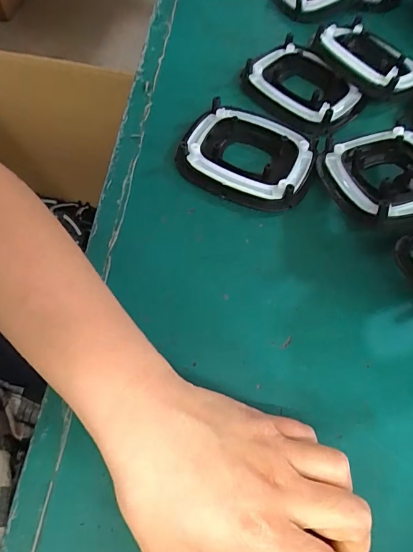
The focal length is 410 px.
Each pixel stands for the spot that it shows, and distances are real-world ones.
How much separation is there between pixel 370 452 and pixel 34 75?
2.779 feet

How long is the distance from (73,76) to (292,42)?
1.718ft

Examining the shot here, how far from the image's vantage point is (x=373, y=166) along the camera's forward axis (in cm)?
32.6

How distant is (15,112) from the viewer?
2.843 ft

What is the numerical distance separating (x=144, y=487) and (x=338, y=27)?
42.6 centimetres

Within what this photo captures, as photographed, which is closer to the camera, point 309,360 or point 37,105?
point 309,360

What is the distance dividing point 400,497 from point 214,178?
0.247 meters

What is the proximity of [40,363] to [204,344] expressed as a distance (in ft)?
0.327

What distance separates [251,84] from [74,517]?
0.361 metres

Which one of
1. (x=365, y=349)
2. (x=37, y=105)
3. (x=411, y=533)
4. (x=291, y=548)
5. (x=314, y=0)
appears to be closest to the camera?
(x=291, y=548)

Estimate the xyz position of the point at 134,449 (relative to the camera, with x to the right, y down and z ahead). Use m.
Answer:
(-0.033, 0.078, 0.184)

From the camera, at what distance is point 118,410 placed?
19.1 centimetres

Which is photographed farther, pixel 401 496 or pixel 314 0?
pixel 314 0

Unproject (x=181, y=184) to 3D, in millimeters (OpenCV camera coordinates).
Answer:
(-20, -74, 331)

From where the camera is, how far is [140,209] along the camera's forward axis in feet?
1.057

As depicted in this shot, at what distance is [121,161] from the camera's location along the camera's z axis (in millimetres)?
340

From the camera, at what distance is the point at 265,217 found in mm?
315

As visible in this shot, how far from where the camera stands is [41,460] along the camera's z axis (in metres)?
0.232

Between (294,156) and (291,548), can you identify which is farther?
(294,156)

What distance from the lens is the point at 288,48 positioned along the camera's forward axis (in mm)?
395

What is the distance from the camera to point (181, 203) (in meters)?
0.322

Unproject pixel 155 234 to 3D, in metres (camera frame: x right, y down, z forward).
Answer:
(-0.038, -0.031, 0.308)

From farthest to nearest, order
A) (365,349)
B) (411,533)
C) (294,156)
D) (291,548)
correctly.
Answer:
(294,156) > (365,349) > (411,533) > (291,548)
